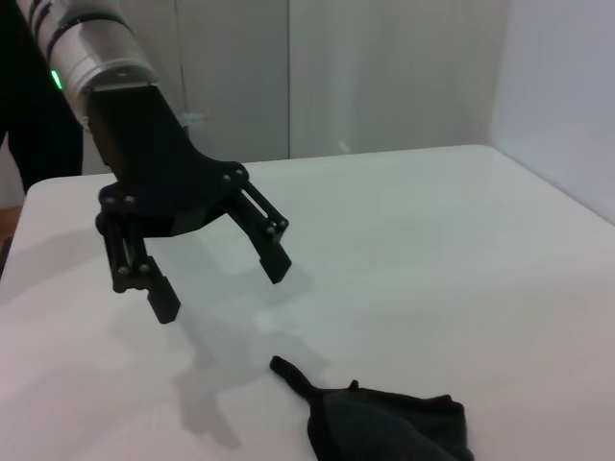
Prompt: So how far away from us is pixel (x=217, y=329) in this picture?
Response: approximately 439 millimeters

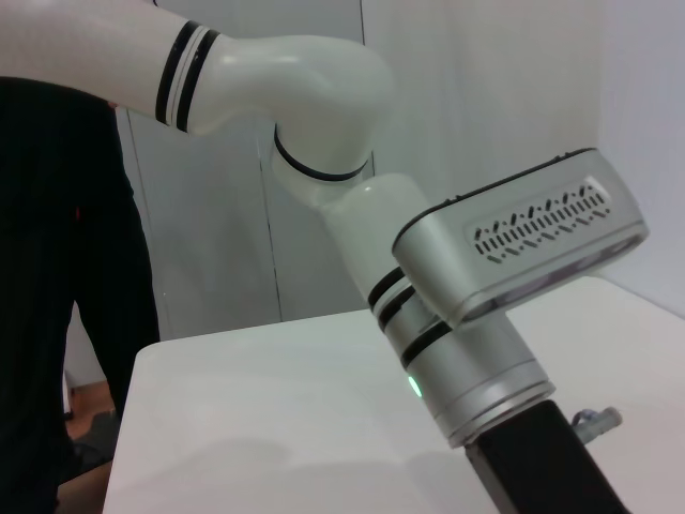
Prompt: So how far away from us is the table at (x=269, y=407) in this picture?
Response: approximately 591 millimeters

